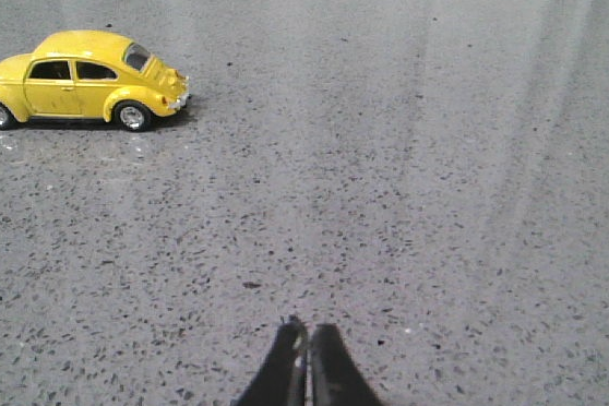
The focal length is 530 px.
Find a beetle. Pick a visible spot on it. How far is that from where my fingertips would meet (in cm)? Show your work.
Where the fingertips would meet: at (311, 360), depth ≈ 11.7 cm
Beetle: at (79, 80), depth ≈ 27.0 cm
Forward = object depth - fingertip depth = 27.0 - 11.7 = 15.3 cm
Right of the fingertips ≈ -11.6 cm
Down from the fingertips ≈ -10.0 cm
Straight-line distance = √(forward² + right² + down²) = √(15.3² + (-11.6)² + (-10.0)²) = 21.6 cm
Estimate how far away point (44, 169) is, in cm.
25.3
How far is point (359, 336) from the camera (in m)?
0.174
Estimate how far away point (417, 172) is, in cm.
25.1
